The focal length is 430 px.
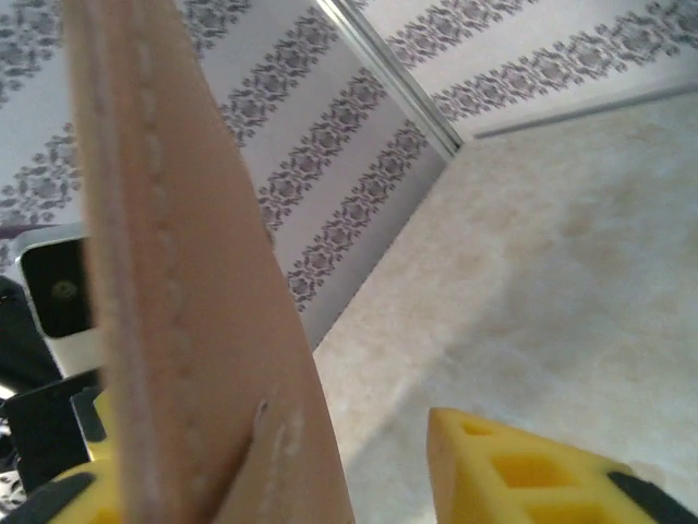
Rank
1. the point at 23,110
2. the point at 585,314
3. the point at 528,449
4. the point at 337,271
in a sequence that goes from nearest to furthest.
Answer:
1. the point at 528,449
2. the point at 585,314
3. the point at 23,110
4. the point at 337,271

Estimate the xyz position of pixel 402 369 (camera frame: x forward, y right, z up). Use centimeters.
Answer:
(55.2, 6.9, -13.2)

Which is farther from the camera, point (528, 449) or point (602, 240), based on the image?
point (602, 240)

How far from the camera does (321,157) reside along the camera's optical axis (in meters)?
0.789

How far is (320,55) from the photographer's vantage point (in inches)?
30.19

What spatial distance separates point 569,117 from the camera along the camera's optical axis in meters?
0.640

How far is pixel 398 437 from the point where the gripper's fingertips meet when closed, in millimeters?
425

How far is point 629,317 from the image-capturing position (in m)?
0.377

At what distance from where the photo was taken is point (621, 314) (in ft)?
1.263

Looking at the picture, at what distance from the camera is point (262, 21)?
0.717 meters

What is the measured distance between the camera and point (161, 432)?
0.165ft

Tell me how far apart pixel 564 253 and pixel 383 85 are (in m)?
0.514

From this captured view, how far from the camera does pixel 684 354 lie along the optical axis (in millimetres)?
327

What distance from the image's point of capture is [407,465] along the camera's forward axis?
1.478ft

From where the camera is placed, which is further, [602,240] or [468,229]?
[468,229]

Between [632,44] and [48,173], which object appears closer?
[632,44]

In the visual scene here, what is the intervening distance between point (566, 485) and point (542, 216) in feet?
1.750

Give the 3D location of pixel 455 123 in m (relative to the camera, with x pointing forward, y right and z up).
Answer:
(0.850, 0.211, 0.283)

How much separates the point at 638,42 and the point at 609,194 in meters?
0.197

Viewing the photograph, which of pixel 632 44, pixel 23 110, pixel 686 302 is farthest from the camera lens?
pixel 23 110

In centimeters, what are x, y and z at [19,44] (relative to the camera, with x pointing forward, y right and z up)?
(58.1, -45.1, 30.4)

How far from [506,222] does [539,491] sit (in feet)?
1.872

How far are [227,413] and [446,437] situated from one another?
0.039 meters

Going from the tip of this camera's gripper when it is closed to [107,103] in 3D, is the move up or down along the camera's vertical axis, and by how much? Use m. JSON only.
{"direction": "up", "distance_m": 0.055}

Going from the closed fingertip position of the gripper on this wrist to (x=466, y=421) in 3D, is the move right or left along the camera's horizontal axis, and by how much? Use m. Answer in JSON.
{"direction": "right", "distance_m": 0.022}

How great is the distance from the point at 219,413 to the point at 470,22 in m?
0.720

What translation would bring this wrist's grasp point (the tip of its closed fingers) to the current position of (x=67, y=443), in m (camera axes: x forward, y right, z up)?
(0.084, -0.118, -0.038)
